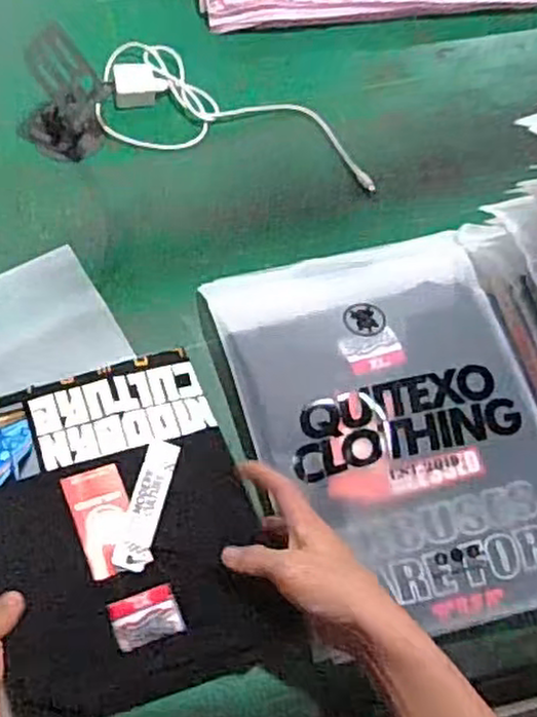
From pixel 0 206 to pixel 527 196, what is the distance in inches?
19.37

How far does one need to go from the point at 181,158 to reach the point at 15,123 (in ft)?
0.596

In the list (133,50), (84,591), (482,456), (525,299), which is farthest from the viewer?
(133,50)

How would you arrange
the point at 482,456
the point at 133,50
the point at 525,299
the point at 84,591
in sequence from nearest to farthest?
the point at 84,591
the point at 482,456
the point at 525,299
the point at 133,50

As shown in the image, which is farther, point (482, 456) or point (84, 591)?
point (482, 456)

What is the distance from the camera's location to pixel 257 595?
581mm

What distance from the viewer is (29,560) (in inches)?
21.55

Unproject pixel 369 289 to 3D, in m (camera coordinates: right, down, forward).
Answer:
(0.085, -0.060, 0.679)

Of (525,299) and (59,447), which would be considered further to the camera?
(525,299)

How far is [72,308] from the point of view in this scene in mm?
675

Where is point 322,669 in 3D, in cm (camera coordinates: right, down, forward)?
(4.1, 24.8, 56.6)

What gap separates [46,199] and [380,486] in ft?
1.410

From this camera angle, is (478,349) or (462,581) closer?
(462,581)

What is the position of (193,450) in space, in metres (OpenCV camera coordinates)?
(-0.067, 0.081, 0.615)

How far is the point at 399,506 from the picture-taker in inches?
23.36

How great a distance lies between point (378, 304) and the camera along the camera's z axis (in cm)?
66.8

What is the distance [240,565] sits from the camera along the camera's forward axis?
0.513m

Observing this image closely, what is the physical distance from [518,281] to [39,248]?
44.6cm

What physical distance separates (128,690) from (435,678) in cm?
23.8

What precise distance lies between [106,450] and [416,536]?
26.2 centimetres

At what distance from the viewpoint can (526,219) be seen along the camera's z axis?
67.3 centimetres

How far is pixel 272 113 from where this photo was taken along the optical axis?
2.693 ft

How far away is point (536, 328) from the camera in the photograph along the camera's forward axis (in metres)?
0.677
